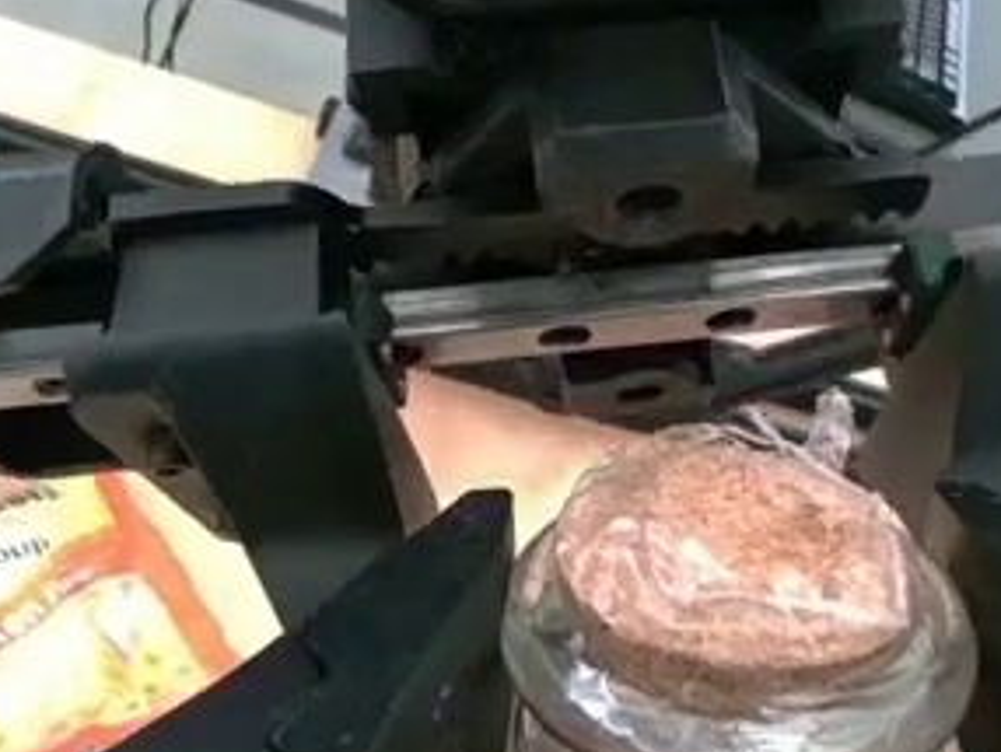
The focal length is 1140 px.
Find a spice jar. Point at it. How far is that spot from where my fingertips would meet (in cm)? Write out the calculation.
Where the fingertips would meet: at (713, 525), depth ≈ 11.0 cm
Spice jar: at (743, 666), depth ≈ 8.3 cm
Forward = object depth - fingertip depth = 8.3 - 11.0 = -2.7 cm
Right of the fingertips ≈ 0.0 cm
Down from the fingertips ≈ 0.6 cm
Distance = √(forward² + right² + down²) = √((-2.7)² + 0.0² + 0.6²) = 2.8 cm
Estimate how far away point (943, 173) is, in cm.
14.0
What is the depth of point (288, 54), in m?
2.206
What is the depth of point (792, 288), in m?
0.135
